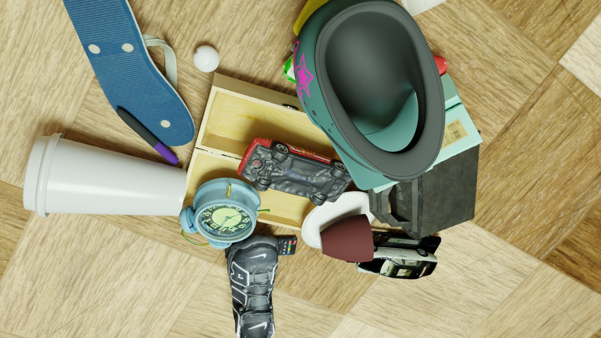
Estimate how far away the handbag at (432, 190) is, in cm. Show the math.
Opposite edges: (370, 211), (478, 166)
True span parallel to the image plane ≈ 21.2 cm
Span in the image = √((478 − 370)² + (211 − 166)²) = 117 px
Focal length ≈ 430 px
Depth = focal length × true span ÷ span in the image = 430 × 21.2 ÷ 117 = 77.9 cm
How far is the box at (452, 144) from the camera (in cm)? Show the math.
Opposite edges: (372, 189), (479, 133)
True span parallel to the image plane ≈ 19.5 cm
Span in the image = √((479 − 372)² + (189 − 133)²) = 121 px
Depth = focal length × true span ÷ span in the image = 430 × 19.5 ÷ 121 = 69.3 cm
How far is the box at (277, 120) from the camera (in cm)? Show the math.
Opposite edges: (202, 120), (337, 158)
True span parallel to the image plane ≈ 24.2 cm
Span in the image = √((337 − 202)² + (158 − 120)²) = 140 px
Depth = focal length × true span ÷ span in the image = 430 × 24.2 ÷ 140 = 74.3 cm
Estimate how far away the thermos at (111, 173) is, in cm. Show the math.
Opposite edges: (24, 177), (186, 176)
True span parallel to the image plane ≈ 26.1 cm
Span in the image = √((186 − 24)² + (177 − 176)²) = 162 px
Depth = focal length × true span ÷ span in the image = 430 × 26.1 ÷ 162 = 69.3 cm
